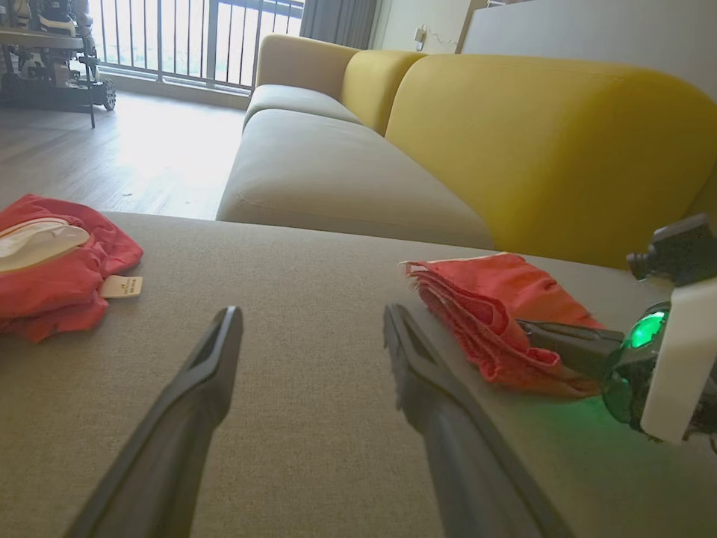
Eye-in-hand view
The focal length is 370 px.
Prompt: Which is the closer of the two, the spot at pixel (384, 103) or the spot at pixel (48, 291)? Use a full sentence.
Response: Looking at the spot at pixel (384, 103) and the spot at pixel (48, 291), what sits nearer the lens is the spot at pixel (48, 291).

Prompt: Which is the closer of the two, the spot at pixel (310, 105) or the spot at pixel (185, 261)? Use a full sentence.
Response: Looking at the spot at pixel (310, 105) and the spot at pixel (185, 261), what sits nearer the lens is the spot at pixel (185, 261).

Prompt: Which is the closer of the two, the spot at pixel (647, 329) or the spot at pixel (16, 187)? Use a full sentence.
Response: Looking at the spot at pixel (647, 329) and the spot at pixel (16, 187), what sits nearer the lens is the spot at pixel (647, 329).

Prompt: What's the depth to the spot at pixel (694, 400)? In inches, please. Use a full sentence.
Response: In this image, the depth of the spot at pixel (694, 400) is roughly 7.6 inches.

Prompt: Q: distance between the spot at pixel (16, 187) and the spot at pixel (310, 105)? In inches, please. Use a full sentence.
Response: The distance separating the spot at pixel (16, 187) and the spot at pixel (310, 105) is roughly 52.4 inches.

